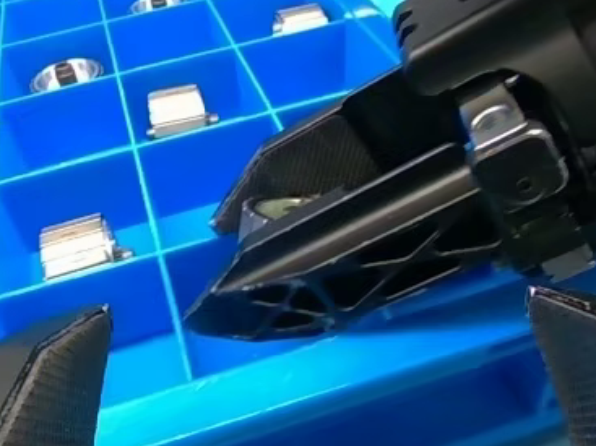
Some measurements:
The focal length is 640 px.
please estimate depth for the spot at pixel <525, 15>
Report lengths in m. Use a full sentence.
The camera is separated from the spot at pixel <525, 15> by 0.115 m.
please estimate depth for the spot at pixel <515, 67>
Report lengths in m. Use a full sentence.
The camera is separated from the spot at pixel <515, 67> by 0.117 m.
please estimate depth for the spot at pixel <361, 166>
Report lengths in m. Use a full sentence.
The camera is separated from the spot at pixel <361, 166> by 0.165 m.
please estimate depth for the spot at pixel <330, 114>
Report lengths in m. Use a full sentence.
The camera is separated from the spot at pixel <330, 114> by 0.164 m.
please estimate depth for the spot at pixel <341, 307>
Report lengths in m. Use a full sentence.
The camera is separated from the spot at pixel <341, 307> by 0.137 m.
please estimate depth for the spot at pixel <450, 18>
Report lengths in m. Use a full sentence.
The camera is separated from the spot at pixel <450, 18> by 0.122 m.
